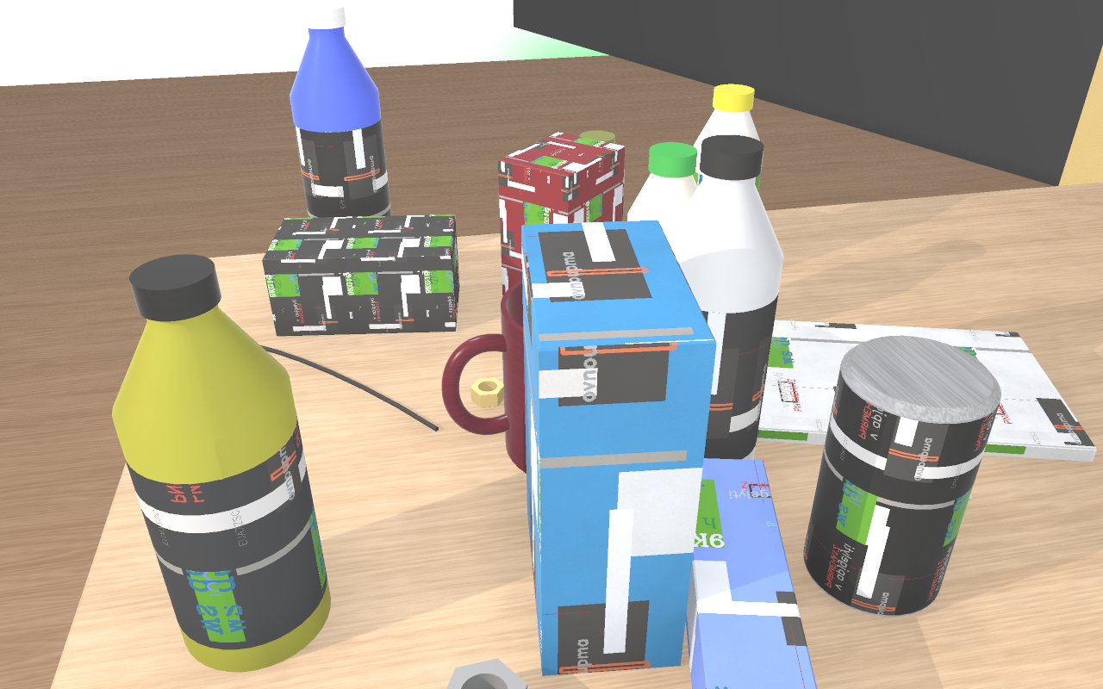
900 mm — is the bottle seen at (338, 123) closer than that to the camera?
yep
Next: the surface at (231, 368) or the box seen at (364, 275), which is closer to the camera? Reply in plain English.
Looks like the surface at (231, 368).
Estimate depth: the nut seen at (487, 392). Reply in plain English.
Around 565 mm.
